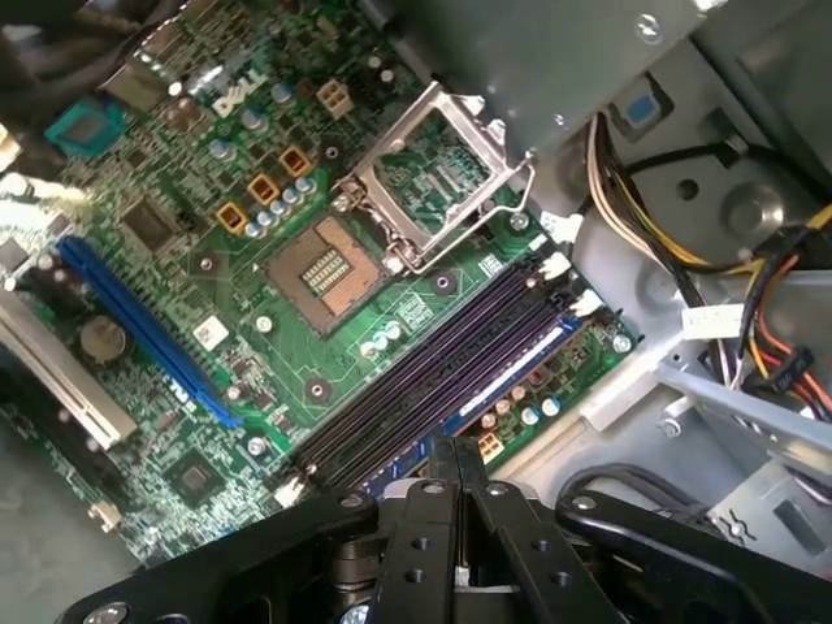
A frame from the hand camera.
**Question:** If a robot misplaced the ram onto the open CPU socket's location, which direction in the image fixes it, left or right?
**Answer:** Right

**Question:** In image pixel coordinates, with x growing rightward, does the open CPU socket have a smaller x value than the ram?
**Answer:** Yes

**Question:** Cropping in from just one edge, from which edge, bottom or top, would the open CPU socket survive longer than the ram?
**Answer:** Bottom

